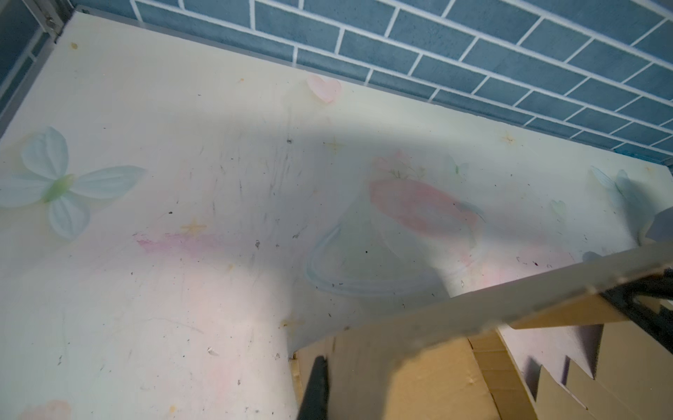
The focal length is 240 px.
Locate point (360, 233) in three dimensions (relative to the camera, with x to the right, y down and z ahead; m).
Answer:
(0.041, 0.005, 0.291)

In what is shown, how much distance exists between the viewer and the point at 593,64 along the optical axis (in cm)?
37.0

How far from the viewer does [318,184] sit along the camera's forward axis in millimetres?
299

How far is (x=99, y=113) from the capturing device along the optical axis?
0.864 ft

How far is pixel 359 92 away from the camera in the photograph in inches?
14.56

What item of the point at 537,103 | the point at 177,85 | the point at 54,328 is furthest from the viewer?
the point at 537,103

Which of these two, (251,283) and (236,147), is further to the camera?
(236,147)

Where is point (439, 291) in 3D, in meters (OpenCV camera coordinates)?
(0.139, 0.071, 0.291)

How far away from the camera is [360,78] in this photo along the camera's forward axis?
16.04 inches

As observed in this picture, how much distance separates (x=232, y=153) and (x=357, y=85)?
0.734 ft

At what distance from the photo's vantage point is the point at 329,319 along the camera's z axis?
9.79 inches

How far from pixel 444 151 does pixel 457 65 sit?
0.440 feet

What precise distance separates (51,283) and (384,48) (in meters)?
0.473

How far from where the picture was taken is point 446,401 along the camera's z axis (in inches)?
8.80

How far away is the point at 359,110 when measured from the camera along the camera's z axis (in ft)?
1.173

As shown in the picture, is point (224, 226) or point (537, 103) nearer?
point (224, 226)

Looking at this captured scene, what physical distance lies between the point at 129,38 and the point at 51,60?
3.30 inches
